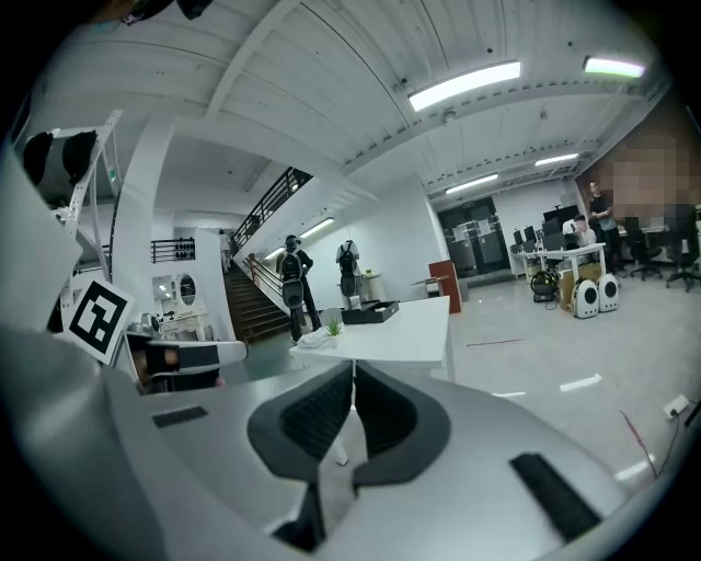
Work out how far point (305,148) is from the camera's viewpoint.
Answer: 1.87 m.
does the black box near (372,315) sit further than 1.5 m away from the lens
(Y/N)
Answer: N.
what is distance of point (269,309) to the camera
Answer: 4.08 m.
Is the distance from the camera to point (226,182) smaller than the distance from the camera to point (422,282)? (Y/N)
Answer: N.
Depth-wise, which is further back, point (378,276) or point (332,128)?
Answer: Point (378,276).
